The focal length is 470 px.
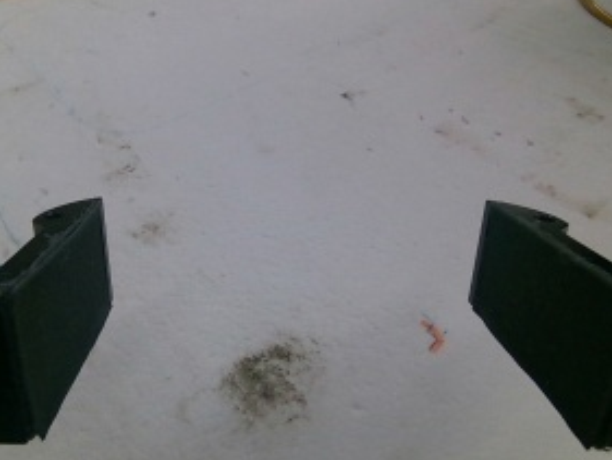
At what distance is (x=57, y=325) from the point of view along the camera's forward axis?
0.076m

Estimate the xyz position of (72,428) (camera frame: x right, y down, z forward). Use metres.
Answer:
(-0.064, 0.055, 0.123)

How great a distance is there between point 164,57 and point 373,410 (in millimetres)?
226

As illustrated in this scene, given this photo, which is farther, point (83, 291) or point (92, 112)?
point (92, 112)

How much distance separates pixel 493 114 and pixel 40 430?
0.809 feet

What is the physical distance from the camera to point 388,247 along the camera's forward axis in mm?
182

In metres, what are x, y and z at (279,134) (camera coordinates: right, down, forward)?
(-0.013, -0.046, 0.226)

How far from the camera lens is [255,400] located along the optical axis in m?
0.135

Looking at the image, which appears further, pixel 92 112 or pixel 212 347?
pixel 92 112

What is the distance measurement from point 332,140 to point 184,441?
5.86 inches

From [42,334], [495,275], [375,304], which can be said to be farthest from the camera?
[375,304]

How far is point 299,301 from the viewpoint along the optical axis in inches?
6.31

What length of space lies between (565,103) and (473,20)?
106 millimetres

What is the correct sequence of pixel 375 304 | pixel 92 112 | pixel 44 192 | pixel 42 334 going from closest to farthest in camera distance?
pixel 42 334
pixel 375 304
pixel 44 192
pixel 92 112

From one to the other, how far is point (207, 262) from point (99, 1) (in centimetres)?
25.5

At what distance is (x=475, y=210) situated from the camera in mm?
201

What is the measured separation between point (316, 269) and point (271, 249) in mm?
18

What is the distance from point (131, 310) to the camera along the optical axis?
0.495 ft

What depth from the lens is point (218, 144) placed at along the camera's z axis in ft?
0.709

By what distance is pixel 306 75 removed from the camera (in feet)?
0.874

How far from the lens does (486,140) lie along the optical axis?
9.31 inches

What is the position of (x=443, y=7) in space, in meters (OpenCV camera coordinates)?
(0.097, -0.160, 0.348)

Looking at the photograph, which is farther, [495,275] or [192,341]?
[192,341]
